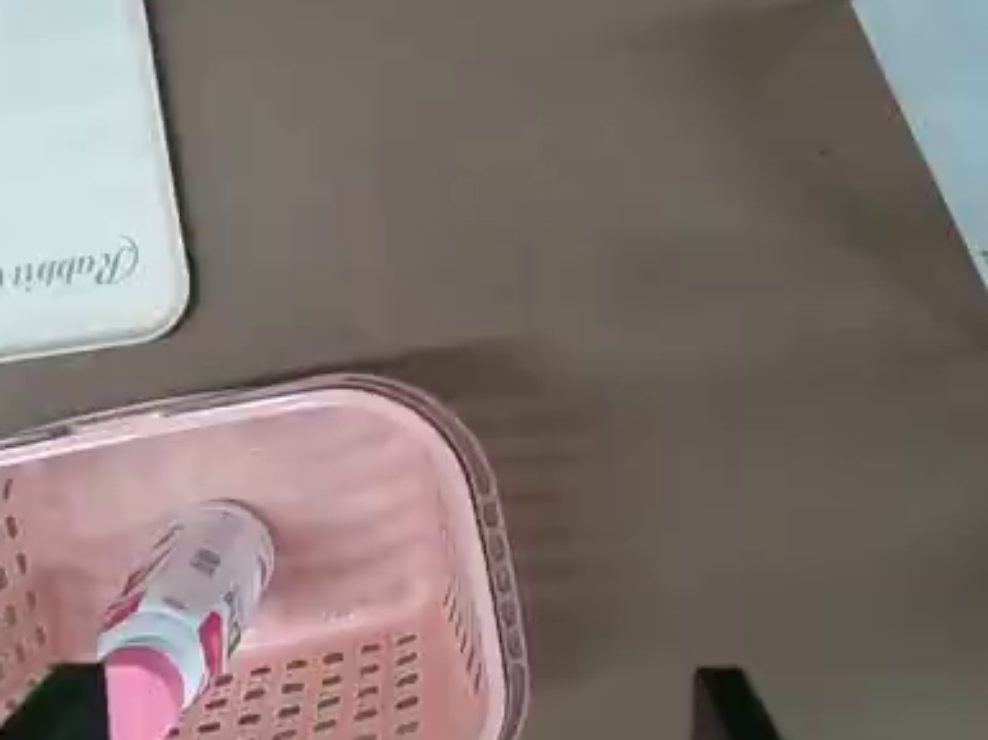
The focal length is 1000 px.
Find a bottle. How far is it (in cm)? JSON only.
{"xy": [167, 638], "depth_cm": 41.4}
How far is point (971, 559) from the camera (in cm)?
61.9
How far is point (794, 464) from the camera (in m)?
0.607
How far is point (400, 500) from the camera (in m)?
0.592
